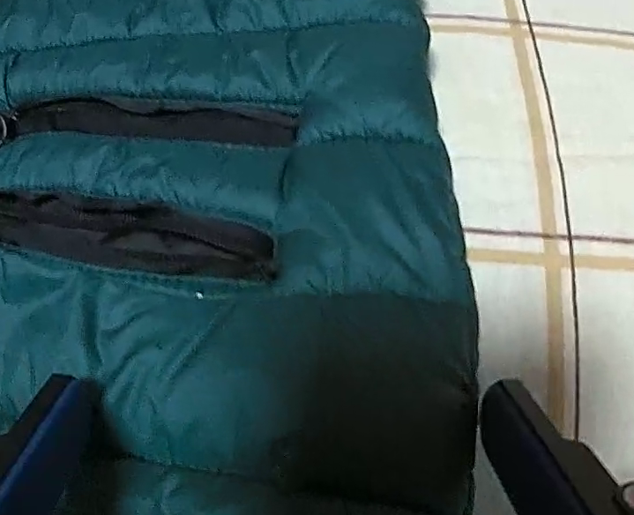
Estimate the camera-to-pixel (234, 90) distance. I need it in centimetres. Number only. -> 16.0
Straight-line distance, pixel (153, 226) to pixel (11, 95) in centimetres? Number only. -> 10.0
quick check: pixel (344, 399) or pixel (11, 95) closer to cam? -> pixel (344, 399)
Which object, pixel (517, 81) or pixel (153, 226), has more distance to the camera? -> pixel (517, 81)
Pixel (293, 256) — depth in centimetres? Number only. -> 12.9
